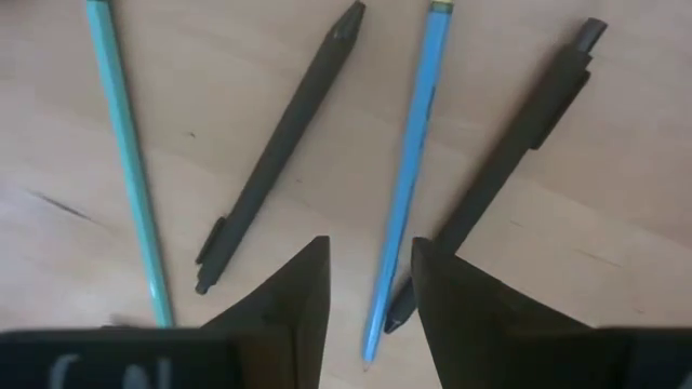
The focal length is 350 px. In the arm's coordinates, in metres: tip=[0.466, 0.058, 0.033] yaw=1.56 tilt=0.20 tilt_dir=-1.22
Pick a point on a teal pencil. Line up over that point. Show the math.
Teal pencil: at (131, 173)
Spot straight below the gripper: (387, 200)
Gap right in the image ≈ -0.111 m
Gap up in the image ≈ 0.006 m
Image right, in the arm's axes = (cos(yaw), sin(yaw)) = (cos(1.56), sin(1.56)) = (0.011, 1.000)
Image up, in the arm's axes = (-sin(yaw), cos(yaw)) = (-1.000, 0.011)
Move = gap right · image right + gap up · image up = -0.111 · (0.011, 1.000) + 0.006 · (-1.000, 0.011) = (-0.007, -0.111) m
Target = tip + move = (0.466, 0.058) + (-0.007, -0.111) = (0.459, -0.053) m
Length of the move = √((-0.007)² + (-0.111)²) = 0.111 m
Lined up already (within 0.02 m)? 0.111 ≥ 0.02, so no
